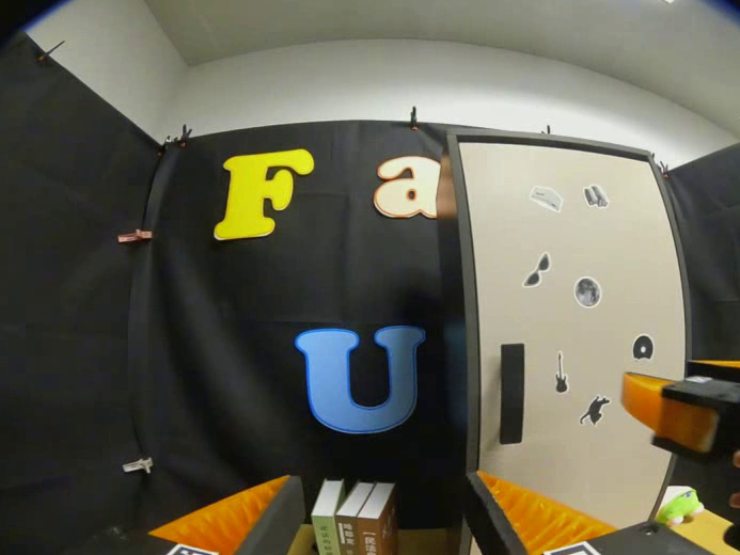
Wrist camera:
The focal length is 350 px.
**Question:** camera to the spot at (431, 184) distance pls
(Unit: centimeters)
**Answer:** 96.6 centimeters

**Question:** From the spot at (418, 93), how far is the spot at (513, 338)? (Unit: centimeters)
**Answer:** 106.8 centimeters

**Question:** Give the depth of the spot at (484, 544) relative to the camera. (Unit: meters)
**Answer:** 0.086 meters

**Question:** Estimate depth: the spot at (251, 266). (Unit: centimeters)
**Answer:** 87.7 centimeters

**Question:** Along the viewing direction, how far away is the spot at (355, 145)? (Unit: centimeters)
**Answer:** 98.9 centimeters

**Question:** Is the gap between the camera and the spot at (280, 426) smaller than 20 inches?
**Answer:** nope

